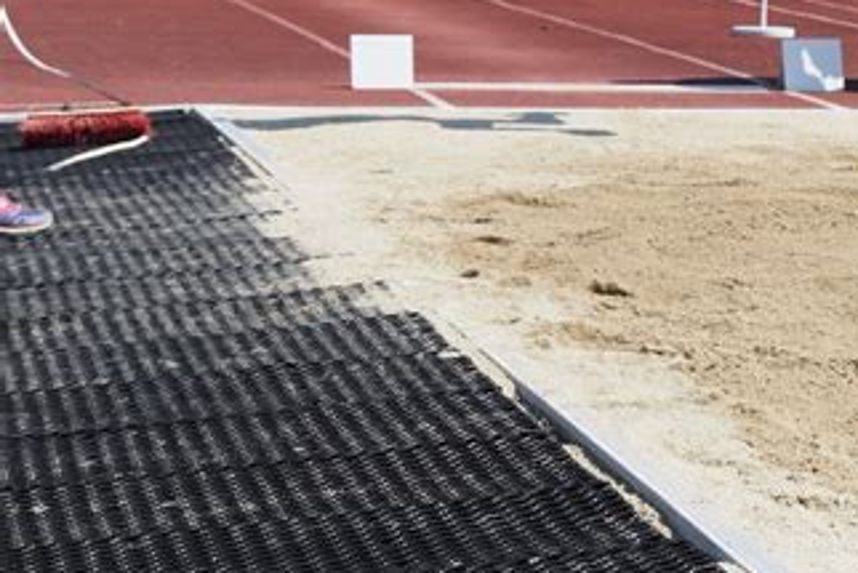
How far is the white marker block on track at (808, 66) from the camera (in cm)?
1054.7
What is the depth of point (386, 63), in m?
10.414
